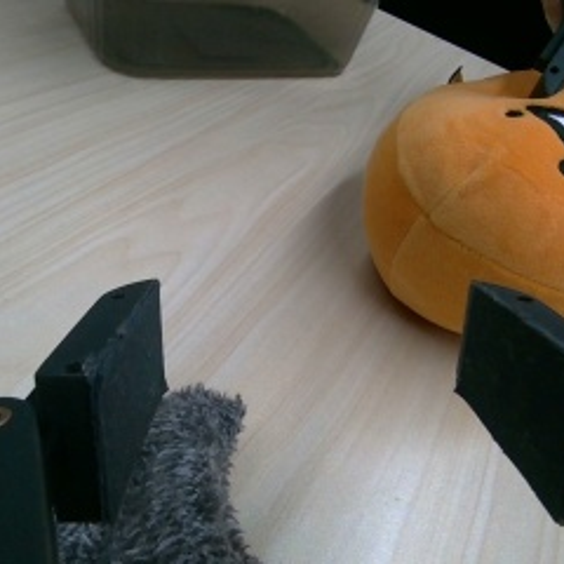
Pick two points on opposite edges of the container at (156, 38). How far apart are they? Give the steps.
Physical size: about 19.2 cm
Edge pixels: (88, 38), (358, 38)
Size in pixels = 358 - 88 = 270 px
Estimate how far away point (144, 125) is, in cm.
28.7
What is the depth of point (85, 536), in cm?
12.0
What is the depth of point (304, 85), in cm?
37.4
